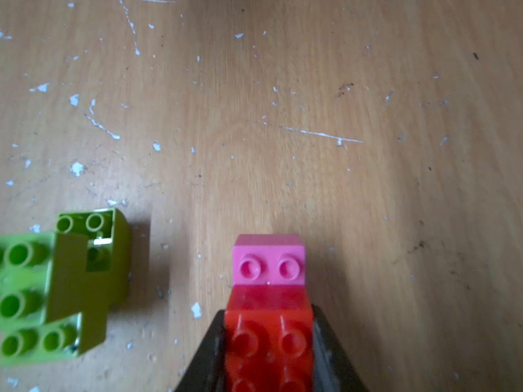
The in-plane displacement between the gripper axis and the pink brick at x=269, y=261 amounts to 4 mm right and 20 mm up.
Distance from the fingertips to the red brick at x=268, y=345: 17 mm.
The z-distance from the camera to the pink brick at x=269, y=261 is 97 mm.
